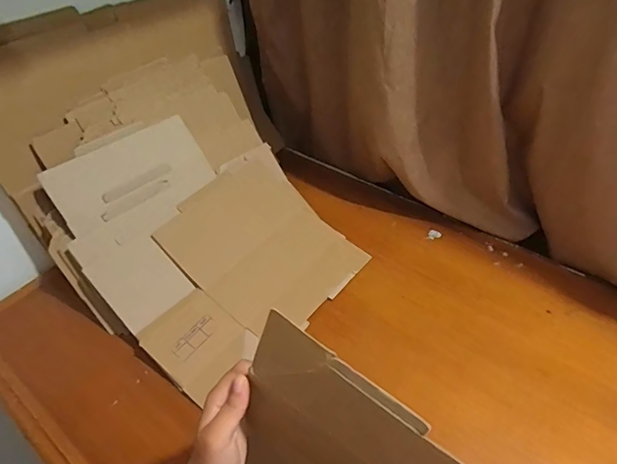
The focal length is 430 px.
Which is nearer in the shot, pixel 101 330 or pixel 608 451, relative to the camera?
pixel 608 451

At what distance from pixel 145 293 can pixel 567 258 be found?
2.473 ft

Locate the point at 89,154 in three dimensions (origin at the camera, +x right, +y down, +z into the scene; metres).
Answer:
(-0.371, -0.131, 0.737)

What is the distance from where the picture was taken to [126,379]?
0.694m

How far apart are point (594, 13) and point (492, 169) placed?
12.51 inches

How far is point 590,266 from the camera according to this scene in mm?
769

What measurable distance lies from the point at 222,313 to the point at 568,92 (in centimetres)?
61.1

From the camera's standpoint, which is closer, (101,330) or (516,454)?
(516,454)

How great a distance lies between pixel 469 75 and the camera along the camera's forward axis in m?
0.684

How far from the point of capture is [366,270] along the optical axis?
2.654 feet

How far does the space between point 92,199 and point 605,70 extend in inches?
30.03

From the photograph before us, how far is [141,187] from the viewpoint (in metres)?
0.768

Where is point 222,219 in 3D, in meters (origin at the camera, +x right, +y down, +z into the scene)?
(-0.160, -0.023, 0.813)

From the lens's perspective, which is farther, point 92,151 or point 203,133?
point 203,133

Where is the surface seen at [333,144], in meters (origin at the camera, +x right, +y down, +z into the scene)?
(0.057, -0.203, 1.012)

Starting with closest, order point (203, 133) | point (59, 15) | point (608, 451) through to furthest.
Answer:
point (608, 451), point (59, 15), point (203, 133)

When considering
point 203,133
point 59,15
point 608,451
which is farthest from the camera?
point 203,133

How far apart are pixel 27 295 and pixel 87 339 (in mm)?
148

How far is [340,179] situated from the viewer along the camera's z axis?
1106 mm

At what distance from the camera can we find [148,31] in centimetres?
81.8

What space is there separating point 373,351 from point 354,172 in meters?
0.442

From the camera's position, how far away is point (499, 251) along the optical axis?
838 mm

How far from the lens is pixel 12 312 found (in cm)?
75.8
